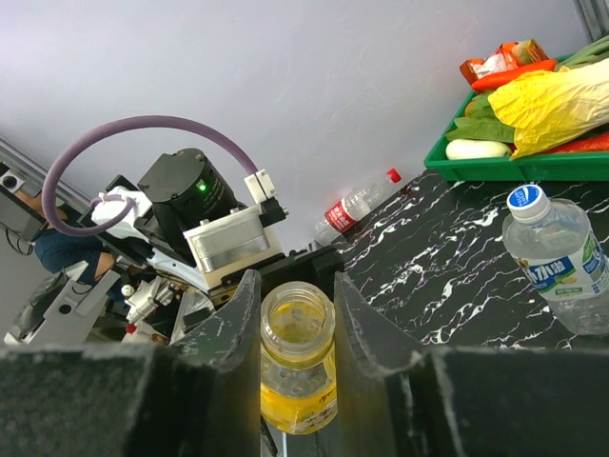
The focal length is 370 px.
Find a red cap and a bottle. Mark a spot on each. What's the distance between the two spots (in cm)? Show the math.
Red cap: pixel (392, 173), depth ~ 82.6 cm
Bottle: pixel (360, 202), depth ~ 85.0 cm
Offset across the image ~ 9.2 cm
Depth offset = 85.0 - 82.6 = 2.4 cm
Total distance = sqrt(offset across the image**2 + depth offset**2) = sqrt(9.2**2 + 2.4**2) = 9.5 cm
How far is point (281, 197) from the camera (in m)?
0.87
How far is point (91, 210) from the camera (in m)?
0.53
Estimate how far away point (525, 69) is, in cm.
61.1
